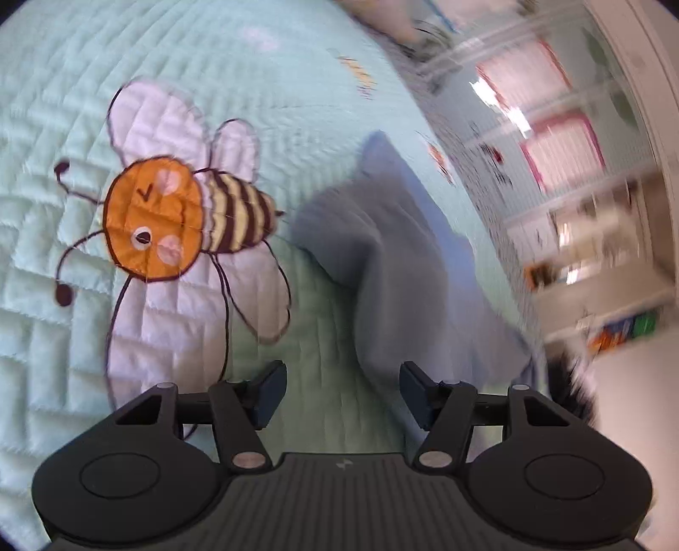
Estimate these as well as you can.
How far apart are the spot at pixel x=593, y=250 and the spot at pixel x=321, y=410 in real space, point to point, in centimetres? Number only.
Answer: 369.2
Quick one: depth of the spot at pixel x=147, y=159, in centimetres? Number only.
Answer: 12.7
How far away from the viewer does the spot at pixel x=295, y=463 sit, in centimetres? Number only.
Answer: 6.0
